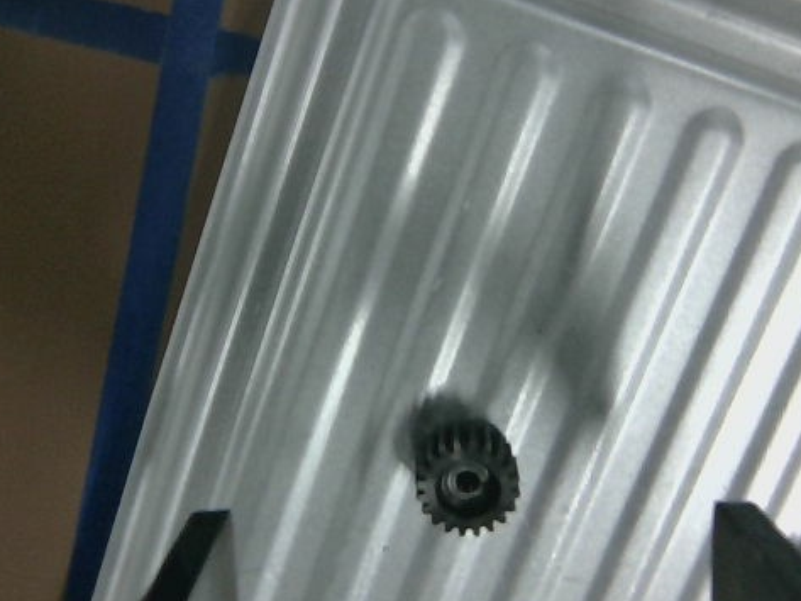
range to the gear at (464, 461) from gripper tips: 12 mm
